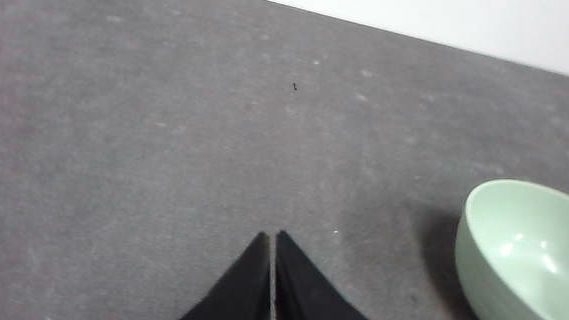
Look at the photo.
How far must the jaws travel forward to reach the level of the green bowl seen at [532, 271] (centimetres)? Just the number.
15.2
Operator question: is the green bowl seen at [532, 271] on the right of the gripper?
yes
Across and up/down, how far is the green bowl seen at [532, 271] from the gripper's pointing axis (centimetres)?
right: 17.4; down: 12.2
